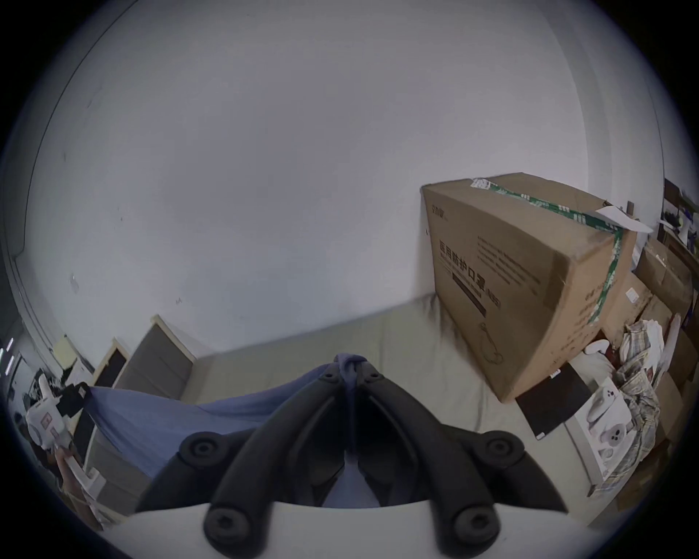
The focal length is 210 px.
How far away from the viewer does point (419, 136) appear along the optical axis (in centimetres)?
59.4

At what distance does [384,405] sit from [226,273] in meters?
0.923

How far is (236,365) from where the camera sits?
2.978 ft

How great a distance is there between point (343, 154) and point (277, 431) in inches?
29.29

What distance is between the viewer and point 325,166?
0.640 metres

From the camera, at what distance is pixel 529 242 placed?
0.269 metres

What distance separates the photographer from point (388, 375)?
663mm

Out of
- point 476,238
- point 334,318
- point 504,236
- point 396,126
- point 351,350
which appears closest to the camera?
point 504,236

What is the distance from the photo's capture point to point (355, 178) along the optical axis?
670 millimetres

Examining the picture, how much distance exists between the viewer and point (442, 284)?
81.7 cm

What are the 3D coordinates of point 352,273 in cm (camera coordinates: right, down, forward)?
(1.4, -2.8, 86.1)

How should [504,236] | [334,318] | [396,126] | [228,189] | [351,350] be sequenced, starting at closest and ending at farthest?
1. [504,236]
2. [396,126]
3. [228,189]
4. [351,350]
5. [334,318]

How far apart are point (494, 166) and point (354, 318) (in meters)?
0.935

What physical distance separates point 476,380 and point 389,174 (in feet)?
2.491

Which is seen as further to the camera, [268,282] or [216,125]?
[268,282]

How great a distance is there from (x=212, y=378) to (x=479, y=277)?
1.263 meters

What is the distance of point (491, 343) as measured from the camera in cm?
48.6

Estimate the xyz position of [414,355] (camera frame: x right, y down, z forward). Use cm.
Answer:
(23.8, 27.6, 69.7)

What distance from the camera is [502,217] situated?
0.338m

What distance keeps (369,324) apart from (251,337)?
62.7 cm

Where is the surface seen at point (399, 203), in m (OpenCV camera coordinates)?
(0.190, -0.286, 0.727)

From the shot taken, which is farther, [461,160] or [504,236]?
[461,160]

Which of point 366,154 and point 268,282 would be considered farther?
point 268,282
